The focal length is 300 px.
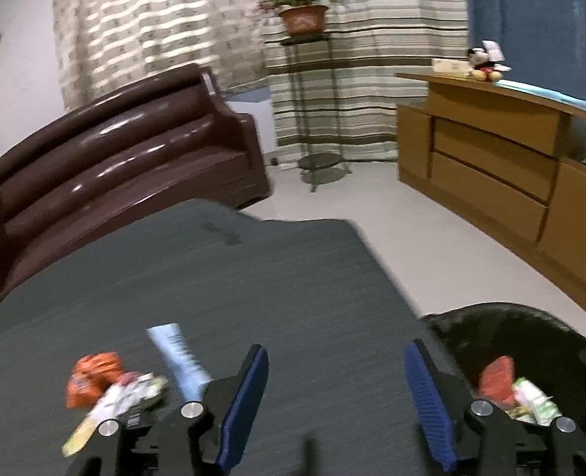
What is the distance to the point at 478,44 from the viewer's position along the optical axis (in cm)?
115.0

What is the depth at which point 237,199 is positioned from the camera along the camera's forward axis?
5.675 ft

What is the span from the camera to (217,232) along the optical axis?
40.5 centimetres

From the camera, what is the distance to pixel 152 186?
1523 millimetres

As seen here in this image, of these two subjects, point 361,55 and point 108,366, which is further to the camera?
point 361,55

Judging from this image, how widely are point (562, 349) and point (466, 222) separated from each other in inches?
45.15

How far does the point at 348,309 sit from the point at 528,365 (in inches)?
11.46

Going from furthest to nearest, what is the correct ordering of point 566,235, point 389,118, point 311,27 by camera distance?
point 389,118
point 311,27
point 566,235

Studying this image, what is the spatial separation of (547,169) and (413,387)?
3.502 feet

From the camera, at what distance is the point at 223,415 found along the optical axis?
0.236 ft

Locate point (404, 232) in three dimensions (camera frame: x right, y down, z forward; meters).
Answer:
(0.491, -0.029, 1.278)

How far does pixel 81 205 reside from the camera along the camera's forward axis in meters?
1.547

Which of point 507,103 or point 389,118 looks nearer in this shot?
point 507,103

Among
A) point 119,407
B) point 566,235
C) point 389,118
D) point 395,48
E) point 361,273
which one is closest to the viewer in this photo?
point 119,407

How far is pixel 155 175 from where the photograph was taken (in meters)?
1.648

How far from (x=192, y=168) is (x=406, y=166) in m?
1.189

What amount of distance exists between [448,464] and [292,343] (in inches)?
6.14

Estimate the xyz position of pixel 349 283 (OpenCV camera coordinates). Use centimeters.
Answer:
(4.6, 3.7, 24.0)

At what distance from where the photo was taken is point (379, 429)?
0.439ft

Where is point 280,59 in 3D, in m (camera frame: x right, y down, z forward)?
(-0.126, -1.236, 1.827)

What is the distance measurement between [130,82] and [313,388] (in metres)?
2.256

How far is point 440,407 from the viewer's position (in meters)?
0.066
